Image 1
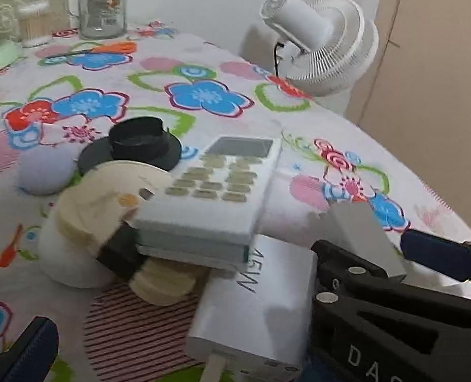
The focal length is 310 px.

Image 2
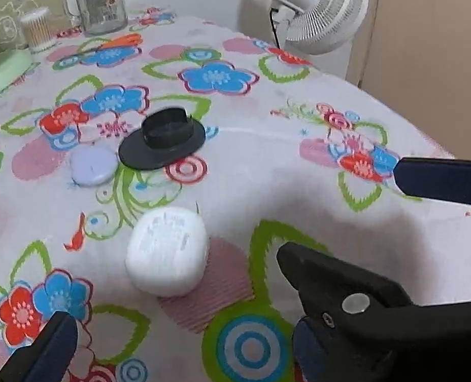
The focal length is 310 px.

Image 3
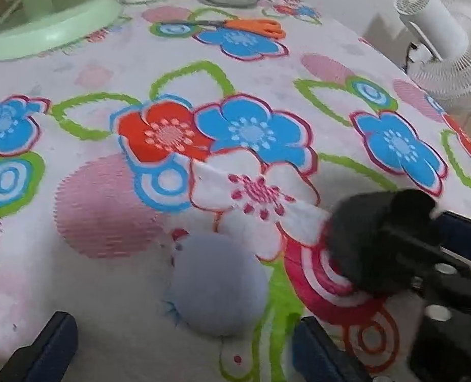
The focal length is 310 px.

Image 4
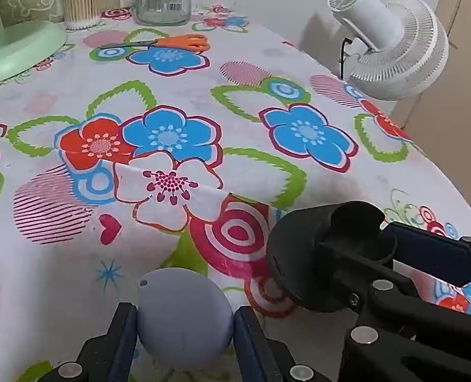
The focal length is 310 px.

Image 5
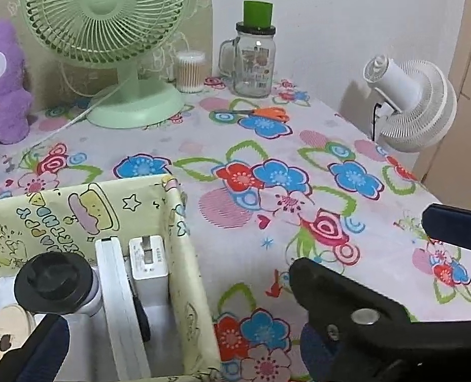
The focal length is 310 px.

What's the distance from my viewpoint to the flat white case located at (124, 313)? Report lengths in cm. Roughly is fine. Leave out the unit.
18
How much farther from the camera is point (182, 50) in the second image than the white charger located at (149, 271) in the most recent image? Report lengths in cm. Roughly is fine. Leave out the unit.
17
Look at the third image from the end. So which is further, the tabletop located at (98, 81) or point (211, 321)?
tabletop located at (98, 81)
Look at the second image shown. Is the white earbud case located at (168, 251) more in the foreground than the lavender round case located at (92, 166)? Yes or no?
yes
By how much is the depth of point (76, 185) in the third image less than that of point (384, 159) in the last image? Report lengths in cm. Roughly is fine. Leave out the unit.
32
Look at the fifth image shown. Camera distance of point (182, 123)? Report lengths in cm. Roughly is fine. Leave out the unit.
48
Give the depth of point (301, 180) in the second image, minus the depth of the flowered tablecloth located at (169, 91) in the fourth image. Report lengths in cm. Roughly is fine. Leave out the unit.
-4
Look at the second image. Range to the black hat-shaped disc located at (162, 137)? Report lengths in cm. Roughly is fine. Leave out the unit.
23
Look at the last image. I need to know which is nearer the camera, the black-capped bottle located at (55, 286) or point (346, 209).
black-capped bottle located at (55, 286)
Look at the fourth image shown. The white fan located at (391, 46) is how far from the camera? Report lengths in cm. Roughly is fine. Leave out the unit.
56
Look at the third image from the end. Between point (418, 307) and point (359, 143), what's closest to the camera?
point (418, 307)
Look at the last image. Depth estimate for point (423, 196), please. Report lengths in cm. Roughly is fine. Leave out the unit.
41
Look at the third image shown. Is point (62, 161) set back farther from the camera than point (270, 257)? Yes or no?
yes
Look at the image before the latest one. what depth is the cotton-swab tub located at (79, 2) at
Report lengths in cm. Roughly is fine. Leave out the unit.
33
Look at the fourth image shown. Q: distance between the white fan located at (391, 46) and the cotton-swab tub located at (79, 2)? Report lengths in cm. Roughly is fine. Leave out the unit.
59
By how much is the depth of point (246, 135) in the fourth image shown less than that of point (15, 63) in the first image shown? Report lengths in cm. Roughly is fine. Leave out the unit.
10
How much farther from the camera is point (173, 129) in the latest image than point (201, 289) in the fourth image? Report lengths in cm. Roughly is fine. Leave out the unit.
35
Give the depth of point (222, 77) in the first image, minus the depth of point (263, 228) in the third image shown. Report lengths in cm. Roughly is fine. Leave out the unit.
19
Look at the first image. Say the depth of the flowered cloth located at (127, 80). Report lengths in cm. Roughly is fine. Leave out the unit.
30
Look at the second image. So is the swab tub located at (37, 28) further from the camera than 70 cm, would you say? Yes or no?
no
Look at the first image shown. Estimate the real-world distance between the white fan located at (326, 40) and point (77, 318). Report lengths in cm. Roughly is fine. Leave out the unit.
74
